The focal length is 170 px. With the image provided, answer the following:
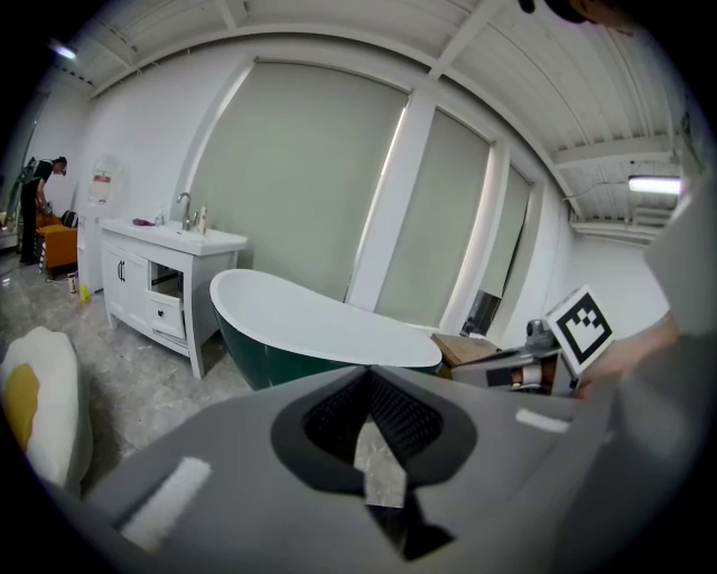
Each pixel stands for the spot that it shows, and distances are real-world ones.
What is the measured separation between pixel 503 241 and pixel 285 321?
225.5 cm

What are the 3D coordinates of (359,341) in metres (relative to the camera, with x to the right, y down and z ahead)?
(-0.013, 0.384, 1.121)

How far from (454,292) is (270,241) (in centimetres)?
165.3

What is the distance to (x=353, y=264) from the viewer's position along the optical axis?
1.325 metres

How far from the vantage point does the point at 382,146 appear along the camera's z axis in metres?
1.124

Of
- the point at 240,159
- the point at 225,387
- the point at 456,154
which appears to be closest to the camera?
the point at 225,387

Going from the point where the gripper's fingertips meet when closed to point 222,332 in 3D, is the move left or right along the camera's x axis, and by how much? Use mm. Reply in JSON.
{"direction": "left", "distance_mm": 504}

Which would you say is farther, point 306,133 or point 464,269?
point 464,269

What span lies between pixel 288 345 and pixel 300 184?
3.745 ft

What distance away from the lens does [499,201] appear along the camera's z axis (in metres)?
1.202

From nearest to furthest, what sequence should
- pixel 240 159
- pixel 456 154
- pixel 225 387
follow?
pixel 225 387 < pixel 240 159 < pixel 456 154

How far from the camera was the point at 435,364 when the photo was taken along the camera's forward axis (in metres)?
0.770

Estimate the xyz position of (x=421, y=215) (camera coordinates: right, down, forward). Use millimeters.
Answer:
(503, -576, 1303)

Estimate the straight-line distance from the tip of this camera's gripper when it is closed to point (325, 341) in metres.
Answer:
1.031

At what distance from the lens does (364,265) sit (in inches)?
47.14

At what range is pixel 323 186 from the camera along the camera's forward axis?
1.140 m

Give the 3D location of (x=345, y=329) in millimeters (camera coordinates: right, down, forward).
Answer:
(-104, 296, 1114)

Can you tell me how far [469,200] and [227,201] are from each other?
6.761 feet

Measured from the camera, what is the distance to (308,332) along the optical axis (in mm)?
1029

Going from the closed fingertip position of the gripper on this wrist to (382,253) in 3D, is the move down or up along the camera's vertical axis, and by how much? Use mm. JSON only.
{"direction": "up", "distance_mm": 279}

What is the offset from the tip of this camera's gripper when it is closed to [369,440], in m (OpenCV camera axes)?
(0.037, 0.800, 0.628)

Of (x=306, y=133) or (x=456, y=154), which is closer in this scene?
(x=306, y=133)

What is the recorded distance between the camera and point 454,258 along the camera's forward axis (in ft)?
4.705

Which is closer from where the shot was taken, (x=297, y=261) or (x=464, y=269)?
(x=297, y=261)

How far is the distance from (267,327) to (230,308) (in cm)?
30.1

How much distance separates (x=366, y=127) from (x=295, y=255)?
118.1cm

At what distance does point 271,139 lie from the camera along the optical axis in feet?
3.150
